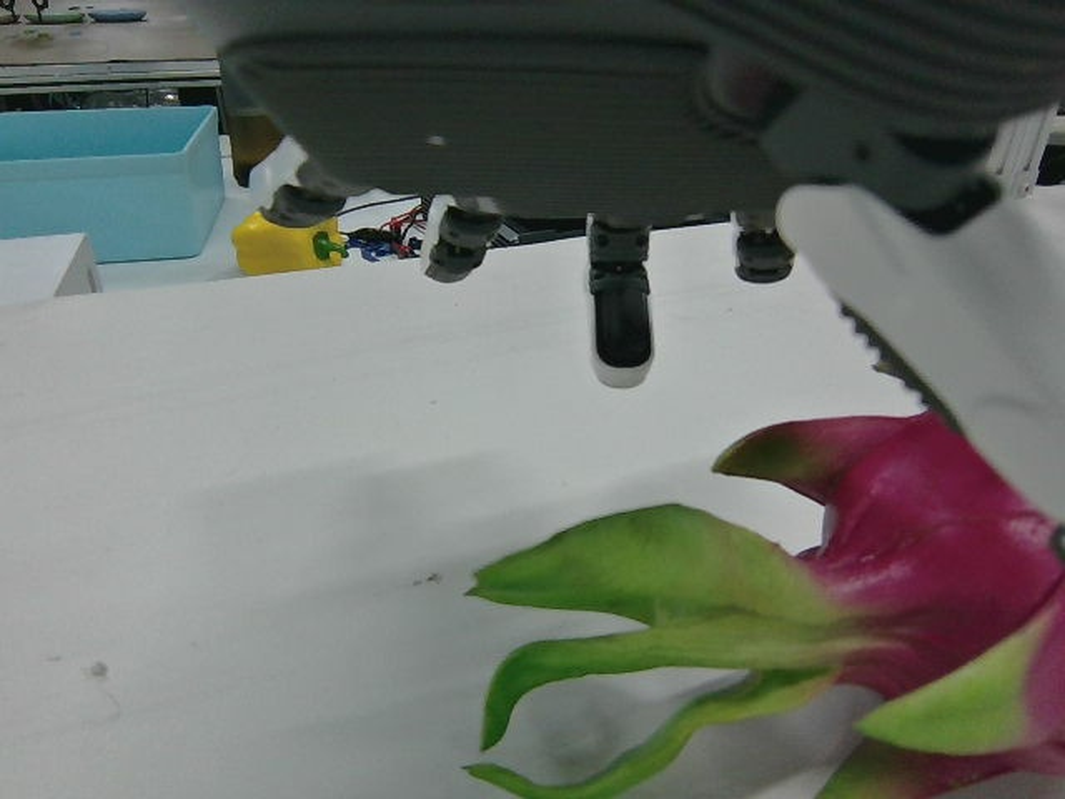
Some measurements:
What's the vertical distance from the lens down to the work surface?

20.1 centimetres.

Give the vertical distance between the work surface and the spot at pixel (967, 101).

18.8 centimetres.

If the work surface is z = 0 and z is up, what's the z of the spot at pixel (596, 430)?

0.0 centimetres.

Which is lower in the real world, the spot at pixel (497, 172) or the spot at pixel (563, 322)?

The spot at pixel (563, 322).

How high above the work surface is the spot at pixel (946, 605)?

6.9 centimetres.

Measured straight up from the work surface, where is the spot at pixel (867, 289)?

16.5 centimetres.

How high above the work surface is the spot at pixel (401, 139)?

17.9 centimetres.

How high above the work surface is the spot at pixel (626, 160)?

17.7 centimetres.

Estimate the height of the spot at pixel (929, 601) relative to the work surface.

6.9 centimetres.

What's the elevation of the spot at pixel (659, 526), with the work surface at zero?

9.5 centimetres.

